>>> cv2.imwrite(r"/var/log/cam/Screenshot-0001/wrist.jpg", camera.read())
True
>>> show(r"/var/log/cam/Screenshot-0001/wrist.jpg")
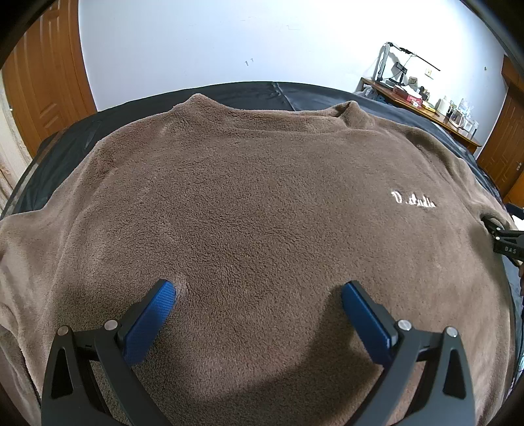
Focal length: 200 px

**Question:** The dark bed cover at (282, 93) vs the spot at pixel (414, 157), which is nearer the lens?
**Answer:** the spot at pixel (414, 157)

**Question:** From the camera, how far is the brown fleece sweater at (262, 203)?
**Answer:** 14.6cm

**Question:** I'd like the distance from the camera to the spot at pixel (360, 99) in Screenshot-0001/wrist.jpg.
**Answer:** 34.8cm

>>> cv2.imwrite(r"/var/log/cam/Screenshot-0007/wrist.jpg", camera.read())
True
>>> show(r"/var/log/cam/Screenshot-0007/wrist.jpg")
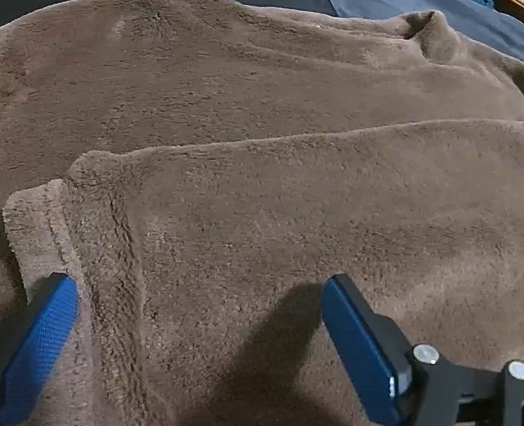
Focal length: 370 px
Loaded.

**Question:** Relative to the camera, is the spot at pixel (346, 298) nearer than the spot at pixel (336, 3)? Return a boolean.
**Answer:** true

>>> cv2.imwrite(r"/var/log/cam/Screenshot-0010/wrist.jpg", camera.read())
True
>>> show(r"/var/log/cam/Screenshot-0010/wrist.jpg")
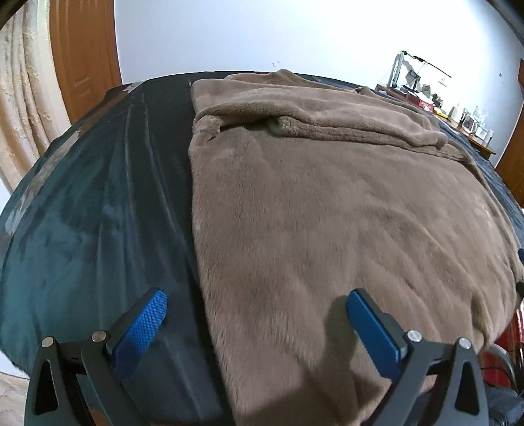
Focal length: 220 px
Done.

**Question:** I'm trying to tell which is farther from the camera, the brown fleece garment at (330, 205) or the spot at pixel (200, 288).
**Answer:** the brown fleece garment at (330, 205)

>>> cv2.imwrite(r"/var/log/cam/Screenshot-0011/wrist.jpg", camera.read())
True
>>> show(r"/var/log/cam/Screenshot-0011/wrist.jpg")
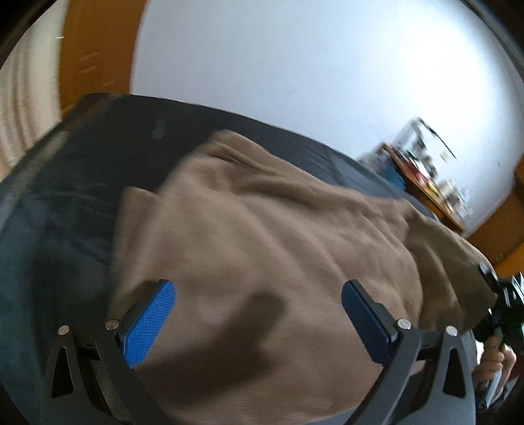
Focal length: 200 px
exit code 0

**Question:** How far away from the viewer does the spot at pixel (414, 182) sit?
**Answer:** 119.6cm

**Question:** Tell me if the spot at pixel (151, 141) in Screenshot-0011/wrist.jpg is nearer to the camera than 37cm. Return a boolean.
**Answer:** true

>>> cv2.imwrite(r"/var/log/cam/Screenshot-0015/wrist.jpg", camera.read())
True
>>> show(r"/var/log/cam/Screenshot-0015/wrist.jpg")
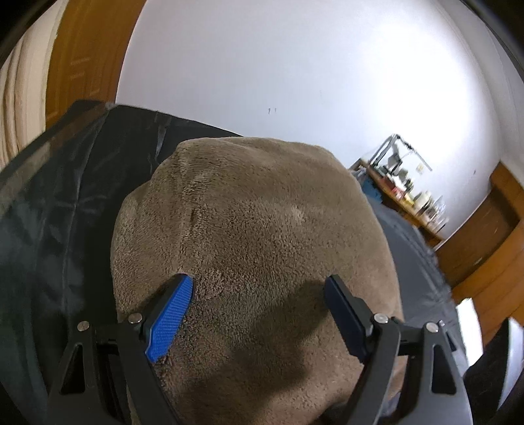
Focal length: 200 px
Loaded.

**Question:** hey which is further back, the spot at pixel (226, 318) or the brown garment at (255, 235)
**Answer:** the brown garment at (255, 235)

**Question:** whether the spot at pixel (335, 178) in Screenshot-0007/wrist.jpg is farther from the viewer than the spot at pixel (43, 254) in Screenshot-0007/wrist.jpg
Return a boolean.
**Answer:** true

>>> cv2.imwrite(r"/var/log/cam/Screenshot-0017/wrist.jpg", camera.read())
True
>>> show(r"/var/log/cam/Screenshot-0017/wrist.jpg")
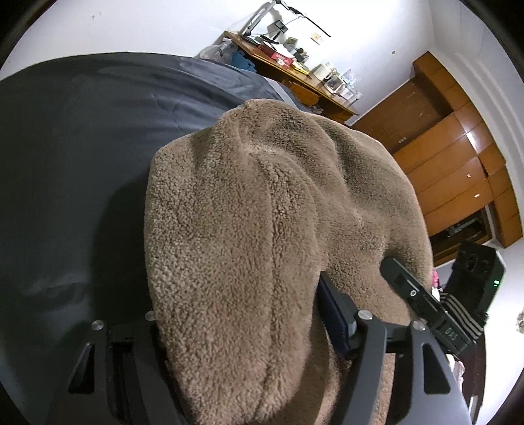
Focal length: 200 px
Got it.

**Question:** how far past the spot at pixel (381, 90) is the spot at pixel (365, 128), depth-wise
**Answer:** 66.6cm

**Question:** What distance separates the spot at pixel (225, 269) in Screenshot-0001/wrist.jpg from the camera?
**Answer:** 11.6cm

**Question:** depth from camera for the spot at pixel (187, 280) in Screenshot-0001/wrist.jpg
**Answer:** 11.1cm

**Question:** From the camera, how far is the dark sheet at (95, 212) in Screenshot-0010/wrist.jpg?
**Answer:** 14.7cm

